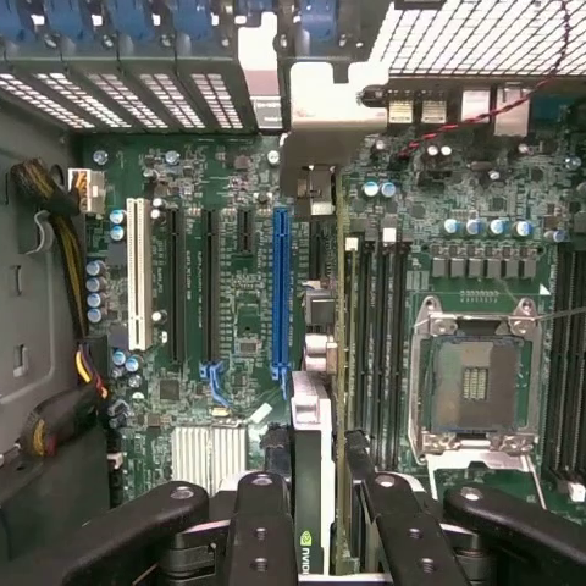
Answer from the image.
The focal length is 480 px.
the square silver processor socket measured width ... 7.7 cm
farther target (the gpu, the green motherboard) ... The green motherboard
distance camera to the square silver processor socket ... 28.5 cm
